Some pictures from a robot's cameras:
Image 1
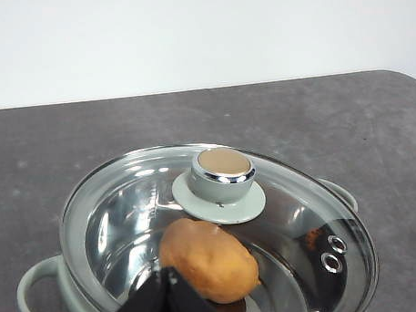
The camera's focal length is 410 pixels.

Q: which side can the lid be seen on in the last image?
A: right
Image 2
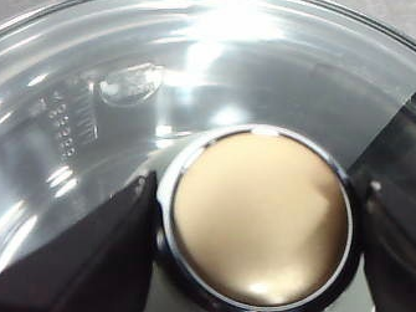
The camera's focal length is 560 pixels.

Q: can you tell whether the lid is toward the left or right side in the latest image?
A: left
